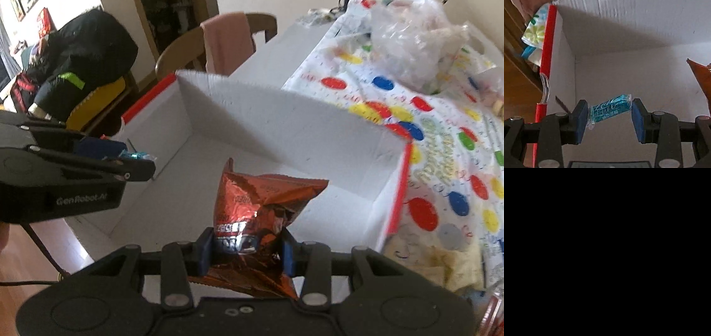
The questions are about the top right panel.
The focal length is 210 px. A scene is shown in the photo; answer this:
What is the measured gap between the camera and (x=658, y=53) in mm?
289

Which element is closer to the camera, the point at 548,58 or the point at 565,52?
the point at 548,58

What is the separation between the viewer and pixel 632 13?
0.774 ft

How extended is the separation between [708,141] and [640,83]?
20.1 centimetres

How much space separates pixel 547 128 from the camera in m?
0.087

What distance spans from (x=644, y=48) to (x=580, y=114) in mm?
203

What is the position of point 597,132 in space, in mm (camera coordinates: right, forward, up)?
(-12, 251, -61)

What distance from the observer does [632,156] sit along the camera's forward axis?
23.3 cm

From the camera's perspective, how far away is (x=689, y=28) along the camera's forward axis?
26.1 cm

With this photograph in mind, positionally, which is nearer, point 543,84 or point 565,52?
point 543,84

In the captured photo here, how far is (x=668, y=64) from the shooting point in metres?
0.280

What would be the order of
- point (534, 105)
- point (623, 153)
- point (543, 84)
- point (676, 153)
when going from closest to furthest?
1. point (676, 153)
2. point (543, 84)
3. point (623, 153)
4. point (534, 105)

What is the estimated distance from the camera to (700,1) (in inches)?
8.67

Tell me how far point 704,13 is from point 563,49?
0.187 meters

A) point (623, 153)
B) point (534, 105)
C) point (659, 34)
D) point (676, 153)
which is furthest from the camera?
point (534, 105)

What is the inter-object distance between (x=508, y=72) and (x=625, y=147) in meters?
1.190

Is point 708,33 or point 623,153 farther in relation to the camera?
point 708,33

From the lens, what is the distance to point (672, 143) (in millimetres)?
76

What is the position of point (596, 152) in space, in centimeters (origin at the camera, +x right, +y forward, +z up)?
(-1.4, 24.0, -8.4)

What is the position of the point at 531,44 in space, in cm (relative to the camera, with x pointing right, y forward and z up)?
(-24.1, 60.6, 11.8)

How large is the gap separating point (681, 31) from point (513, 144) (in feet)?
0.840

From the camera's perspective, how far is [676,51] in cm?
28.8

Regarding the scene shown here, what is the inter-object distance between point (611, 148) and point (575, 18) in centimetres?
16.3
